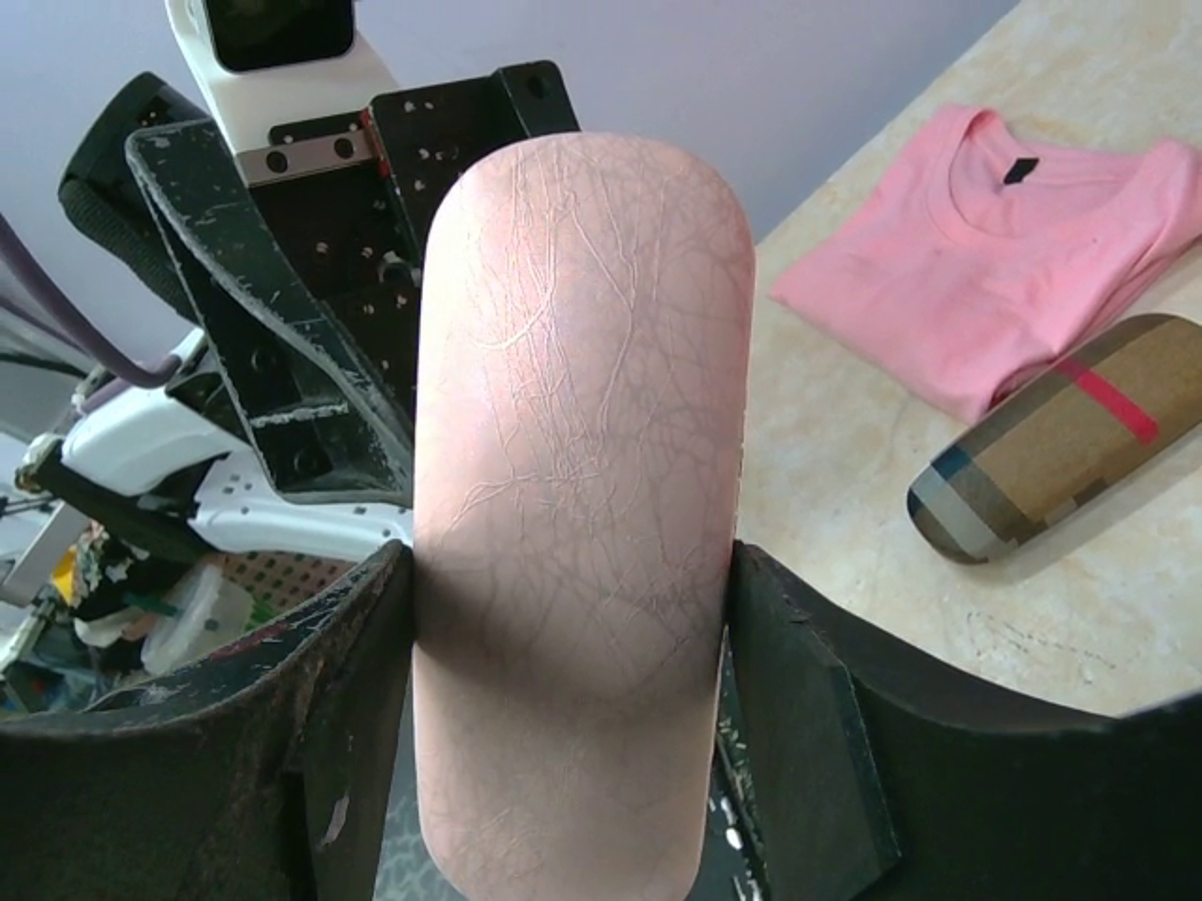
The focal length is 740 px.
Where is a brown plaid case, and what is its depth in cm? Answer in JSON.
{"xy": [1120, 398], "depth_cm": 34.3}
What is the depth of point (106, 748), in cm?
5.0
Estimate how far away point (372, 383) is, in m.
0.162
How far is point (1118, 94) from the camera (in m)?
0.485
